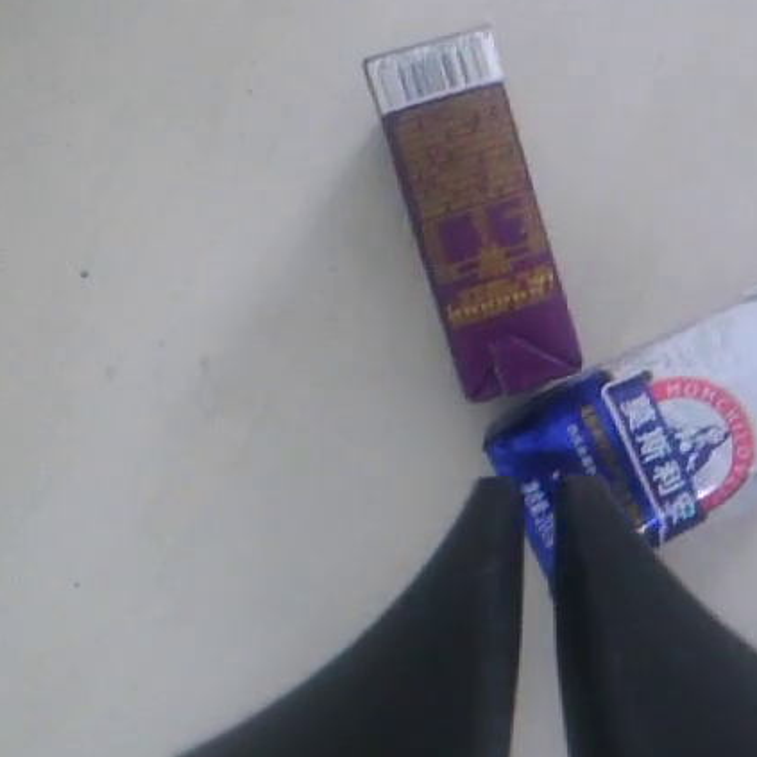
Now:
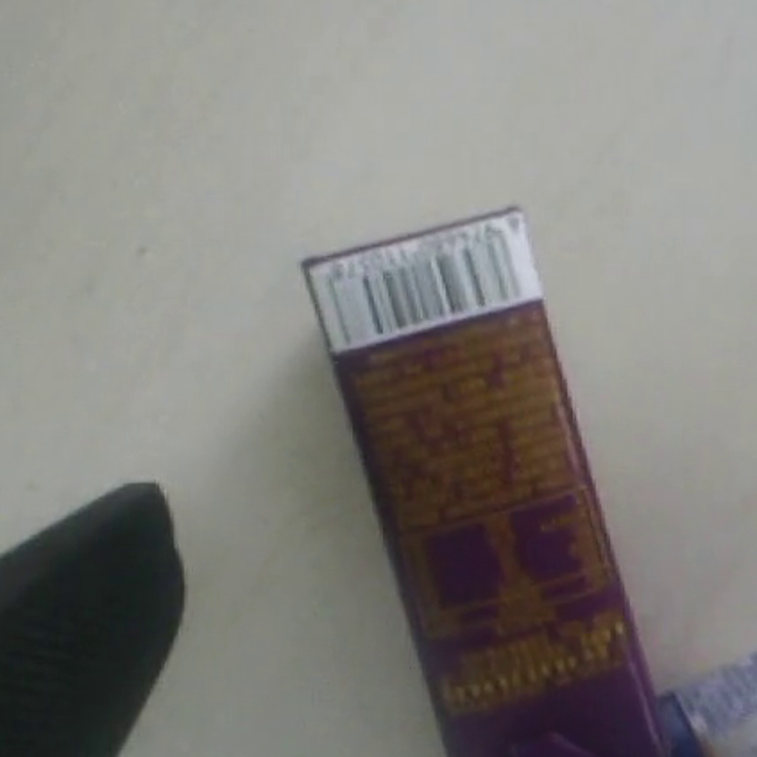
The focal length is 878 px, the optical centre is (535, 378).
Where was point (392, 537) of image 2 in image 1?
[418, 224]
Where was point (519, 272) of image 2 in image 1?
[490, 64]
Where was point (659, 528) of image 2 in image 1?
[591, 273]
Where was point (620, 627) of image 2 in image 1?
[550, 275]
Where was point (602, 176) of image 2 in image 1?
[550, 35]
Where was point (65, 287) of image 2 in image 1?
[200, 113]
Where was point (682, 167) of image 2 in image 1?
[603, 28]
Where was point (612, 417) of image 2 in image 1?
[559, 199]
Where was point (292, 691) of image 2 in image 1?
[352, 382]
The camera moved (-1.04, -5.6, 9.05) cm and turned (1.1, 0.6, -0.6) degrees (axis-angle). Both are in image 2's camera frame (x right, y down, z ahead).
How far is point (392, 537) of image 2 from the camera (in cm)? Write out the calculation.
Same point in image 1: (418, 224)
Lens distortion: small
Corrected for the turn = (418, 224) rotated by (-1.1, -0.6, 0.6) degrees = (411, 240)
Disparity in y = 240 - 537 = -297 px
Pixels from centre = 240 - 378 = -138 px
Depth = (focal length · move down - pixels from centre · move ahead) / disparity = (878 · (-5.6) - (-138) · 9.05) / (-297) = (-4916.8 - (-1248.9)) / (-297) = -3667.9 / (-297) = 12.3 cm
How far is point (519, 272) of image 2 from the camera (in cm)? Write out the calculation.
Same point in image 1: (490, 64)
Lens distortion: small
Corrected for the turn = (490, 64) rotated by (-1.1, -0.6, 0.6) degrees = (484, 82)
Disparity in y = 82 - 272 = -190 px
Pixels from centre = 82 - 378 = -296 px
Depth = (focal length · move down - pixels from centre · move ahead) / disparity = (878 · (-5.6) - (-296) · 9.05) / (-190) = (-4916.8 - (-2678.8)) / (-190) = -2238 / (-190) = 11.8 cm
